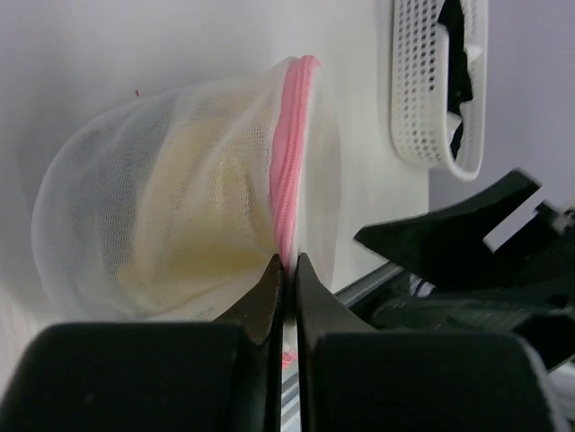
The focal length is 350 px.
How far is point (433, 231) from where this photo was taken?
9.56 inches

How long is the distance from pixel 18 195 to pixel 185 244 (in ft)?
0.290

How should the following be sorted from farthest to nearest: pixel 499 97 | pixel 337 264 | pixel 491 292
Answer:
pixel 499 97 → pixel 337 264 → pixel 491 292

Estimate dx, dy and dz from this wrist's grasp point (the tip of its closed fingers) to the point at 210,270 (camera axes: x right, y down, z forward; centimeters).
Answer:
(-4.2, 0.9, 3.8)

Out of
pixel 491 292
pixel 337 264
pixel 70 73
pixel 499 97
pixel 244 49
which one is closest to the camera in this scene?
pixel 491 292

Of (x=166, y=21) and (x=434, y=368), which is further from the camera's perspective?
(x=166, y=21)

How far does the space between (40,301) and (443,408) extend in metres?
0.222

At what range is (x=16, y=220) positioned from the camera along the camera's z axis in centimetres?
18.0

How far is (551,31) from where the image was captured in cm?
57.2

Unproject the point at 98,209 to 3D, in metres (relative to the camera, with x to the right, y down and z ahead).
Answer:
(-0.112, -0.005, 0.202)

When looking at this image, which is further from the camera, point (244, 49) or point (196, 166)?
point (244, 49)

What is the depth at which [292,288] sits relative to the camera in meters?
0.105

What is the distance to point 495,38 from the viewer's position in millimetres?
620

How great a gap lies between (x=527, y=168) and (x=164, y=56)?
2.105ft

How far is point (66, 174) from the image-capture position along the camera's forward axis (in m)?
0.196

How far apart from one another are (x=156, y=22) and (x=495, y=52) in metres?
0.622

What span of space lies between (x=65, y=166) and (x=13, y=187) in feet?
0.087

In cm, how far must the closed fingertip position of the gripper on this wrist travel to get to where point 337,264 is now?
28.2

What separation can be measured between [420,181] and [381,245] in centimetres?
43.0

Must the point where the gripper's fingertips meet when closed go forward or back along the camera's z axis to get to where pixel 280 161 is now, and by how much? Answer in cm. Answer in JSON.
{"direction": "back", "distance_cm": 1.8}

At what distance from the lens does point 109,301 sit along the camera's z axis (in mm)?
205

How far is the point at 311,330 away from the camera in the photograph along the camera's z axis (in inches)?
2.84

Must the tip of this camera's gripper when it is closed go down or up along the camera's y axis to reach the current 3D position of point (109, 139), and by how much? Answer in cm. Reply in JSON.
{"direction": "up", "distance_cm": 6.5}

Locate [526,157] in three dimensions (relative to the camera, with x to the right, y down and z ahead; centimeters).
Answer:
(42.1, -10.7, 62.5)

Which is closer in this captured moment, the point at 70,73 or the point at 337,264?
the point at 70,73

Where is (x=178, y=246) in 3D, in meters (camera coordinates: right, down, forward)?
(-0.062, 0.015, 0.192)

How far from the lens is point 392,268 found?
0.541 metres
